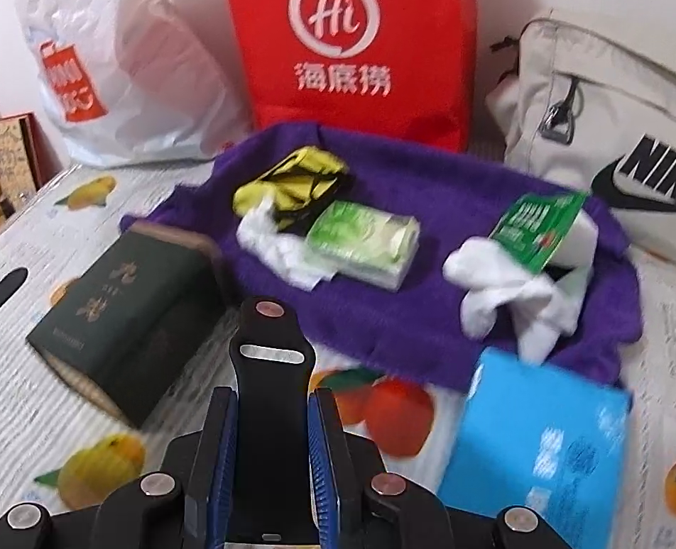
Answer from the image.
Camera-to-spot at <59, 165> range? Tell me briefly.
29.5 inches from the camera.
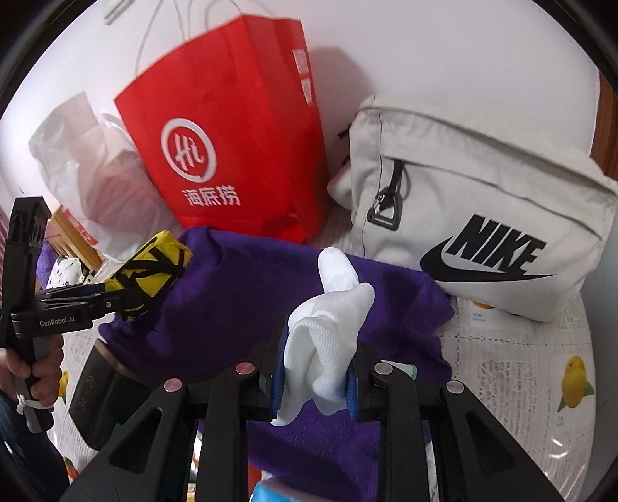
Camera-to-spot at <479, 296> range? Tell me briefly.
7.6 inches from the camera.
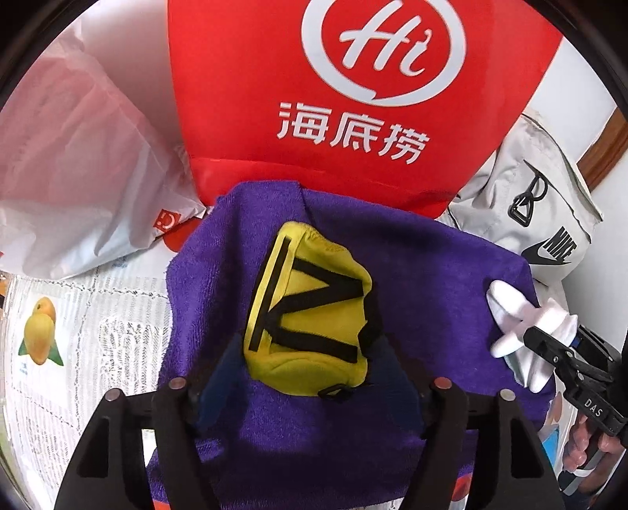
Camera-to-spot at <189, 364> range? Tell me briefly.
4.2 inches from the camera.
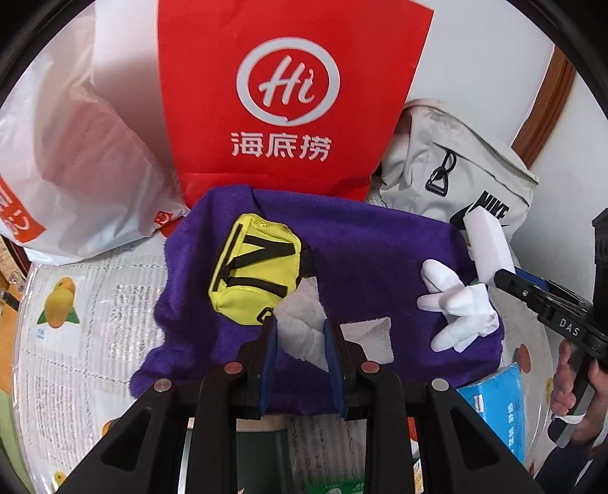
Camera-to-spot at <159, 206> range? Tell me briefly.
9.0 inches from the camera.
